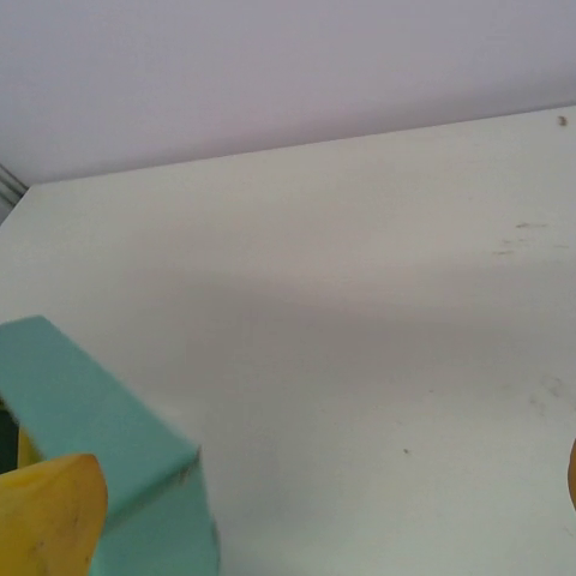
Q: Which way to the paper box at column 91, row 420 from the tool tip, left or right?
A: My answer: left.
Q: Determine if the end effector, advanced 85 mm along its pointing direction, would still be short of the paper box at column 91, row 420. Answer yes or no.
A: No.
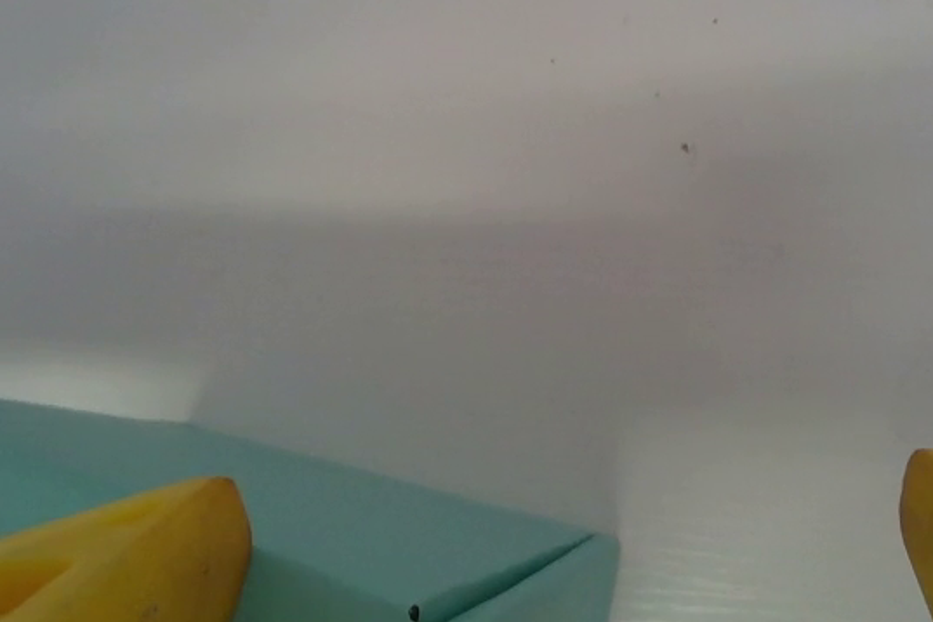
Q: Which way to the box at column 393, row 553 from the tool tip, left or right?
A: My answer: left.
